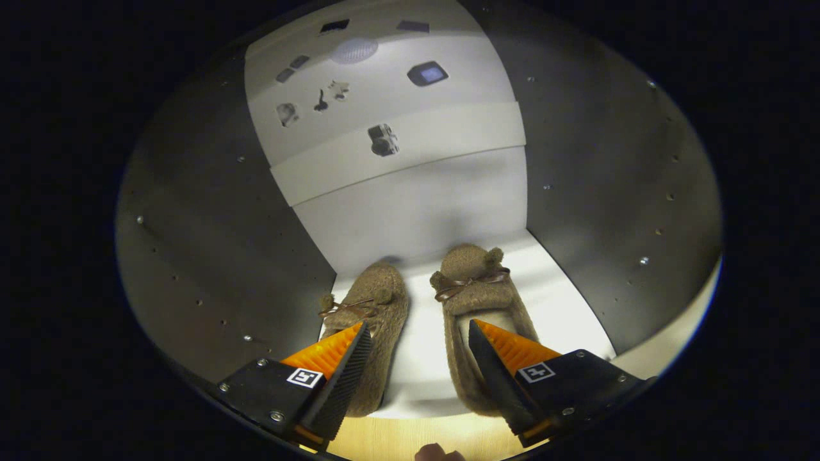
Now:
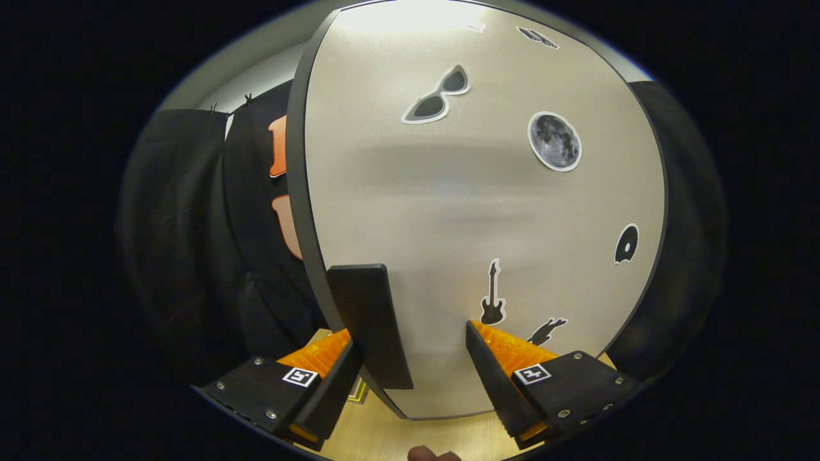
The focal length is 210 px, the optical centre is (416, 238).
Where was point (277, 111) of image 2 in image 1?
out of view
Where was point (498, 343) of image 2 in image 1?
moved
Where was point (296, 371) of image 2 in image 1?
on the gripper
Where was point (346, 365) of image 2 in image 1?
on the gripper
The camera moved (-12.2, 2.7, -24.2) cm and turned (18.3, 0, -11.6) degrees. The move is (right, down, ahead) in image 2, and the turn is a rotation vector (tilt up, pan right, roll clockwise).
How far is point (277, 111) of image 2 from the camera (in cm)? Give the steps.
Same point in image 1: out of view, so can't triangulate
Depth by eye ≈ 55.5 cm
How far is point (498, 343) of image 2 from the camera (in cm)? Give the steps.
Same point in image 1: it moved, so can't triangulate
Depth by eye ≈ 10.4 cm
